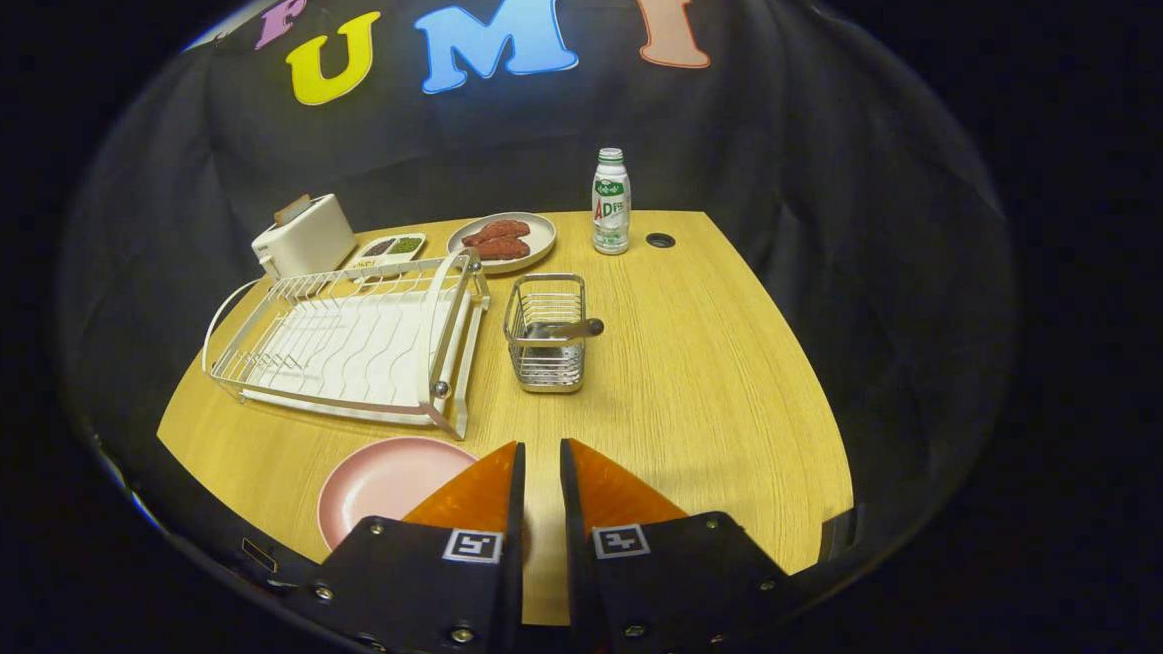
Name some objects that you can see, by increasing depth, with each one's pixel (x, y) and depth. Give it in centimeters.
- pink plate: [388, 478]; 22.8 cm
- metal wire basket: [538, 304]; 39.1 cm
- white dish rack: [390, 343]; 40.1 cm
- white bottle: [611, 191]; 44.9 cm
- white toaster: [318, 239]; 55.1 cm
- reddish-brown food: [507, 248]; 55.2 cm
- white plate: [541, 238]; 58.7 cm
- reddish-brown food: [497, 229]; 60.9 cm

